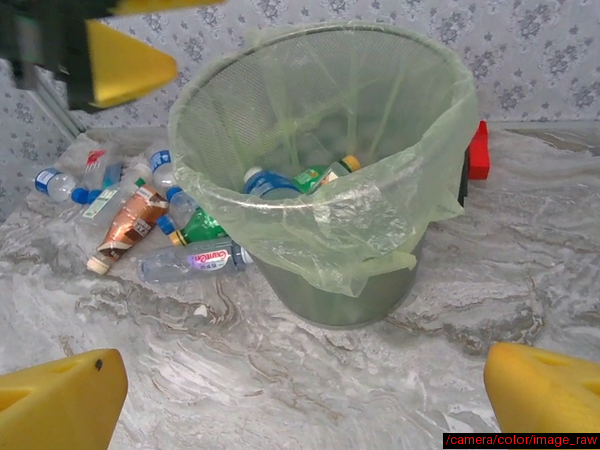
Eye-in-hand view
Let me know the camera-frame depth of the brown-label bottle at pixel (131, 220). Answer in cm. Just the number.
61.2

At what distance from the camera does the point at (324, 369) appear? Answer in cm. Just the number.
45.4

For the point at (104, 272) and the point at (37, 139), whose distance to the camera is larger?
point at (37, 139)

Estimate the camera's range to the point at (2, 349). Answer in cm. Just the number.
56.3

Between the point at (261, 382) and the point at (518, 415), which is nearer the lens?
point at (518, 415)

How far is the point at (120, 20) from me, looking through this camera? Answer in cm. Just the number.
68.8

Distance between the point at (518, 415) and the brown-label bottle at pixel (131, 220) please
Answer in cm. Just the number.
63.0

